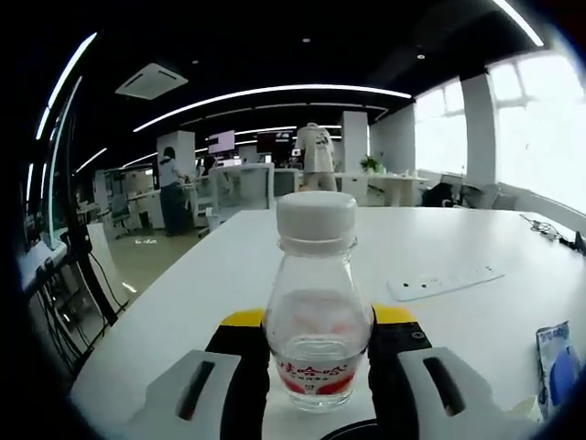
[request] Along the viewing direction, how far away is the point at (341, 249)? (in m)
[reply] ~0.073 metres
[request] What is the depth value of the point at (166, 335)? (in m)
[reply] ~0.172 metres
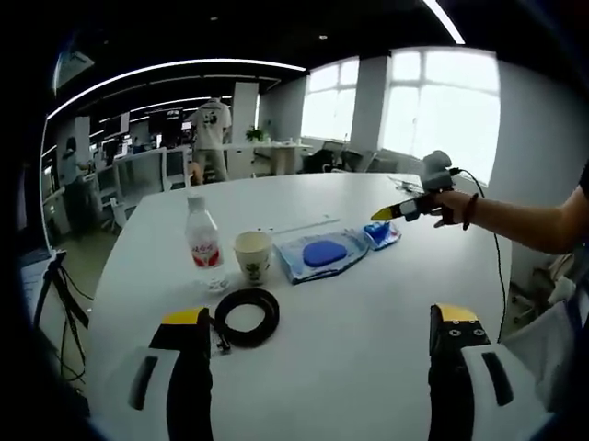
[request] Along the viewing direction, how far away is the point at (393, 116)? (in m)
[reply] ~2.389 metres
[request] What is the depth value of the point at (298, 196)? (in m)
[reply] ~0.794 metres
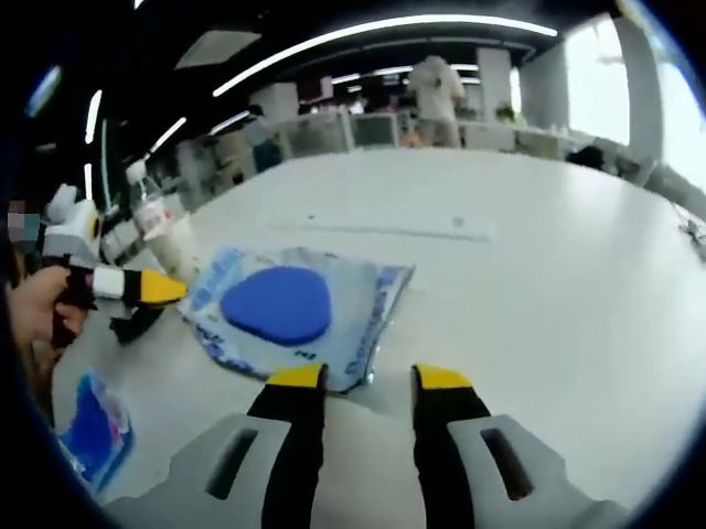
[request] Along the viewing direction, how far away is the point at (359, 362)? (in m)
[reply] ~0.121 metres
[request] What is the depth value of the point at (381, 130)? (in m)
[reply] ~1.703 metres
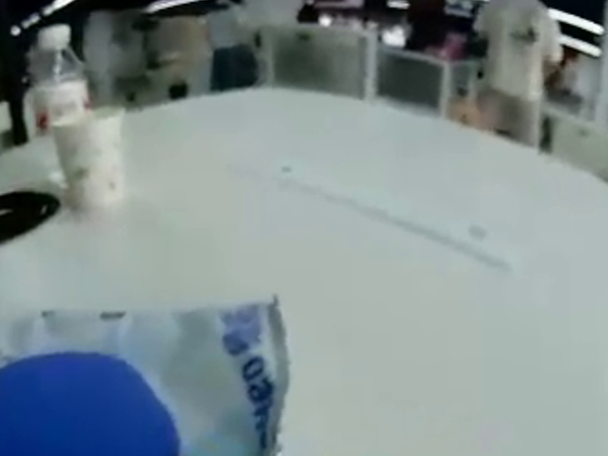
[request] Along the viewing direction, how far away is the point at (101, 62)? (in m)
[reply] ~4.401 metres
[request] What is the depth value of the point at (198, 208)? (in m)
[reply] ~0.309 metres
